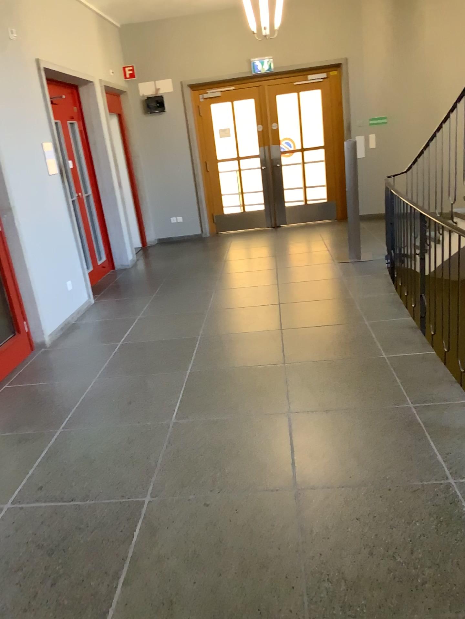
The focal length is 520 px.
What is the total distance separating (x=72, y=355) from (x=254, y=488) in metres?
2.40

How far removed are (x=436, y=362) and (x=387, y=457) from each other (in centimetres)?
112

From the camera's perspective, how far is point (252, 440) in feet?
9.09

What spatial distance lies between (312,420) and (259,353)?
3.42 ft

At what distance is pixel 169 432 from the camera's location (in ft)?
9.64

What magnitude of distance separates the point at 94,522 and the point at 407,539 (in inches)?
52.1

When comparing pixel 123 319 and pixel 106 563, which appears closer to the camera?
pixel 106 563

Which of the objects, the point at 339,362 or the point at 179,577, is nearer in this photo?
the point at 179,577

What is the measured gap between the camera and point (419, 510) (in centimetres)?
213

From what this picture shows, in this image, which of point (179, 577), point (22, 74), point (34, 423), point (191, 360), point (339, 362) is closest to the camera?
point (179, 577)

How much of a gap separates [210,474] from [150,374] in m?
1.30

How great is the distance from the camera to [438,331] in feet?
11.3

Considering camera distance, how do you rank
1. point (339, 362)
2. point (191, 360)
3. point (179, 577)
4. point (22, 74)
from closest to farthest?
point (179, 577), point (339, 362), point (191, 360), point (22, 74)

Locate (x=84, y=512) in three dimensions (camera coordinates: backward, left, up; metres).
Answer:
(-2.36, 0.67, -0.96)

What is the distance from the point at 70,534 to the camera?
2.24 m

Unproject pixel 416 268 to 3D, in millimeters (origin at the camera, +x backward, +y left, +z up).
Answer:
(-3818, -1371, 254)

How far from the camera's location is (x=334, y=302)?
473 cm

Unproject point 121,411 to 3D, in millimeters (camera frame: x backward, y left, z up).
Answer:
(-3242, 693, -682)

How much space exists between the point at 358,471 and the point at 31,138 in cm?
395

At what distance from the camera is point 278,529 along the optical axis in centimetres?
212

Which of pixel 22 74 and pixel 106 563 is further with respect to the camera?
pixel 22 74

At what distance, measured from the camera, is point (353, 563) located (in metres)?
1.91

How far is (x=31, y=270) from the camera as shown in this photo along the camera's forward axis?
4.36 metres
